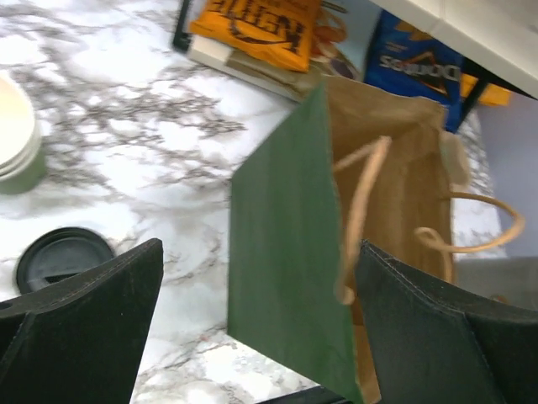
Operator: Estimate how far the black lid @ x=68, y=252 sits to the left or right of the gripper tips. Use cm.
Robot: 21 cm left
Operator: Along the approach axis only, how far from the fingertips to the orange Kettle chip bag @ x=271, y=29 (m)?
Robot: 0.39 m
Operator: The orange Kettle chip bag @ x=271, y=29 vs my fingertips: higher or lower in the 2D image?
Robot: higher
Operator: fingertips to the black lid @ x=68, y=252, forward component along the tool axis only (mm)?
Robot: 106 mm
